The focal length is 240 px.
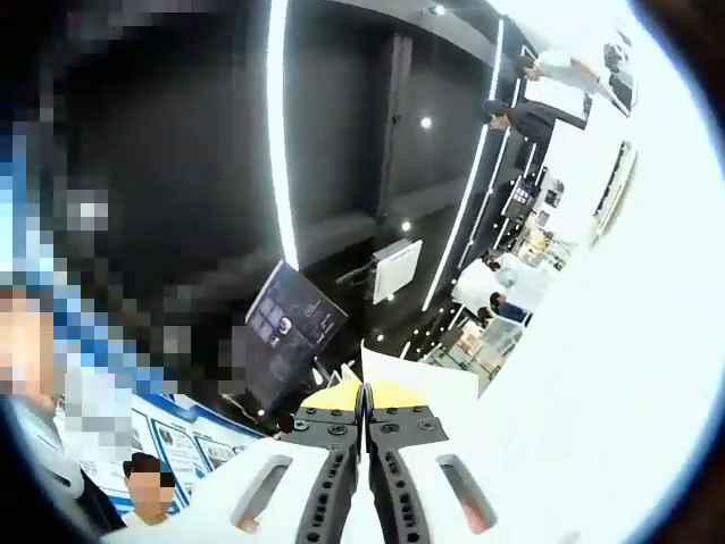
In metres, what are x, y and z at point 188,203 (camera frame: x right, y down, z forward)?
(-1.535, -0.606, 1.633)

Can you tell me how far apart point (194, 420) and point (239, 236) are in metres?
2.28

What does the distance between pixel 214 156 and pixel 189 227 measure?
0.69 meters

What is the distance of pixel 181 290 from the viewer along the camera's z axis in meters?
1.96

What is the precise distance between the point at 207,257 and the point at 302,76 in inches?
76.00

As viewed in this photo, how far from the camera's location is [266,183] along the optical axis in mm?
2036

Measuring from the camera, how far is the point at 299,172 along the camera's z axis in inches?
84.28

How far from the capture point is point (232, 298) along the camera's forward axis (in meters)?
2.44

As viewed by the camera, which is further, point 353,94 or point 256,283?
point 256,283

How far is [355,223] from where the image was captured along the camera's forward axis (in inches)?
116.04

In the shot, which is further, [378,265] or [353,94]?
[378,265]

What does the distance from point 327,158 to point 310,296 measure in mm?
1865

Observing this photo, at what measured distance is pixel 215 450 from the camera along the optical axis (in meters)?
1.81

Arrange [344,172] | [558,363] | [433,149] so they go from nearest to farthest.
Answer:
[558,363] < [344,172] < [433,149]

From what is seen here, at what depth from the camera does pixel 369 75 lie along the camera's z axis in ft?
6.04

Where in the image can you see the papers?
(391,371)

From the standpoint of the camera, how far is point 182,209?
1.62m

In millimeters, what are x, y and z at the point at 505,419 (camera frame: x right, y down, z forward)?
(227, 235, 276)
